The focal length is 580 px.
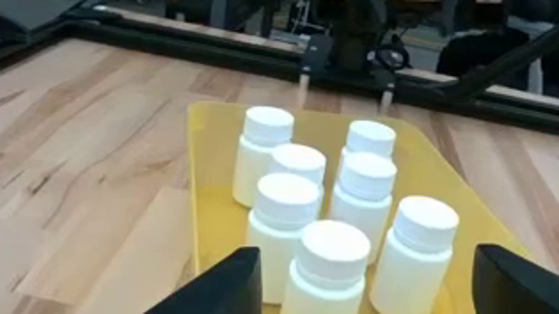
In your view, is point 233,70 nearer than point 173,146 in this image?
No

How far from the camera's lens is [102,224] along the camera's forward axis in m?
0.397

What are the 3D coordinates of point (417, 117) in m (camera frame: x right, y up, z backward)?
(0.170, 0.048, -0.695)

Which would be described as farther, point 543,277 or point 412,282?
point 412,282

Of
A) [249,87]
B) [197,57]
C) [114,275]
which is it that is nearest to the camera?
[114,275]

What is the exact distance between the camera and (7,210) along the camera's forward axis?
39.6 centimetres

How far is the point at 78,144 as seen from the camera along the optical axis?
1.633 feet

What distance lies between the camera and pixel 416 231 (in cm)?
31.9

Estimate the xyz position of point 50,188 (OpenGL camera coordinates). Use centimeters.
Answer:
(-16.5, -2.3, -42.7)

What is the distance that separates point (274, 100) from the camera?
2.207 feet

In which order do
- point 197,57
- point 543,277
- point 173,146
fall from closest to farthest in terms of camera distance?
point 543,277 → point 173,146 → point 197,57

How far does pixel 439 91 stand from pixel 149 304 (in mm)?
515

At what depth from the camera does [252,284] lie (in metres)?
0.093

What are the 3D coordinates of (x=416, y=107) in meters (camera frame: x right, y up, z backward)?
(0.176, 0.063, -0.729)

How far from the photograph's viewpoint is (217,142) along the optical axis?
449mm

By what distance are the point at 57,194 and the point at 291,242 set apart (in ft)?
0.634

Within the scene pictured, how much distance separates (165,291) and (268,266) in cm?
6.4

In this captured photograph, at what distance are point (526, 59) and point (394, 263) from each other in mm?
484

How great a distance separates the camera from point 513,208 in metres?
0.511

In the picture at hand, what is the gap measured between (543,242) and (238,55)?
0.444 m

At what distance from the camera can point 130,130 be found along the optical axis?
53.6 cm

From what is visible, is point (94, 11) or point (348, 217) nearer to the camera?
point (348, 217)

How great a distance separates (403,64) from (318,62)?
11.2 cm
